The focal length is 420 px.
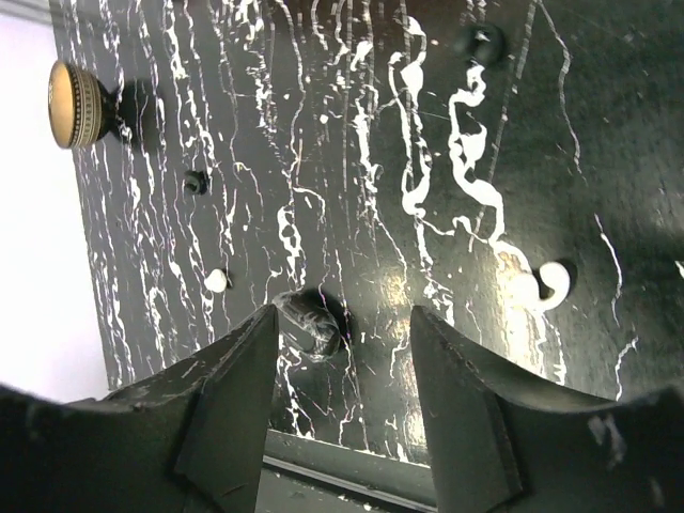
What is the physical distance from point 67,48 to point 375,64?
0.669 metres

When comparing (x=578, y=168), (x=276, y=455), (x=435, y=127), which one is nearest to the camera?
(x=578, y=168)

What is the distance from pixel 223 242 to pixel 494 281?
0.280 metres

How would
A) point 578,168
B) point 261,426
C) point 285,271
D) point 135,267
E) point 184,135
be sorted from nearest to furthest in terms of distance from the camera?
1. point 261,426
2. point 578,168
3. point 285,271
4. point 184,135
5. point 135,267

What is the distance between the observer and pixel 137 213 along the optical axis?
0.562 m

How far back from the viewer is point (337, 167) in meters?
0.311

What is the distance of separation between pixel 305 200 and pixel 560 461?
0.992 feet

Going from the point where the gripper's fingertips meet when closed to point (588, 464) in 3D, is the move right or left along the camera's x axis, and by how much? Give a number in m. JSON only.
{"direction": "right", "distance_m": 0.028}

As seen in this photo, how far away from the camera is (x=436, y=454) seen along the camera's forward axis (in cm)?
10.6

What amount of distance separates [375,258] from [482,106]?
4.67 inches

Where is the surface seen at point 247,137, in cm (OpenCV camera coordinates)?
(-9.0, -11.3, 38.1)

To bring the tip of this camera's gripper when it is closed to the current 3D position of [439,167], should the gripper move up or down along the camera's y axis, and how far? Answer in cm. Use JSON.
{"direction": "up", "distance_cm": 7.6}

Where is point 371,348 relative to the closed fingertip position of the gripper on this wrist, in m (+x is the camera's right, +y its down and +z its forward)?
(0.020, 0.045, 0.157)

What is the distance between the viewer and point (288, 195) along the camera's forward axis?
0.351 m

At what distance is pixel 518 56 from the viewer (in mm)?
217

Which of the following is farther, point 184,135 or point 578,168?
point 184,135

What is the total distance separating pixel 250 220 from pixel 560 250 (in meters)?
0.268

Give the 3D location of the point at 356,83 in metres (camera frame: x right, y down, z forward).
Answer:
(0.007, -0.123, 0.290)

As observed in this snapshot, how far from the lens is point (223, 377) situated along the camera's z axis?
0.085 metres

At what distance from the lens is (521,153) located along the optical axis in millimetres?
222

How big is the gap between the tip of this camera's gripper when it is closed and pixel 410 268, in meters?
0.135

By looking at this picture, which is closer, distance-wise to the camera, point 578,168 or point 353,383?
point 578,168

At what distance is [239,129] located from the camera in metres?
0.387

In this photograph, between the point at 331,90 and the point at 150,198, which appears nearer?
the point at 331,90

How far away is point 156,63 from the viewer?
1.590 ft

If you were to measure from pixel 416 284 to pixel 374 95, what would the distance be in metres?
0.130

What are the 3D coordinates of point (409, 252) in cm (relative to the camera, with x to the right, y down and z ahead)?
(4.2, -0.5, 27.5)
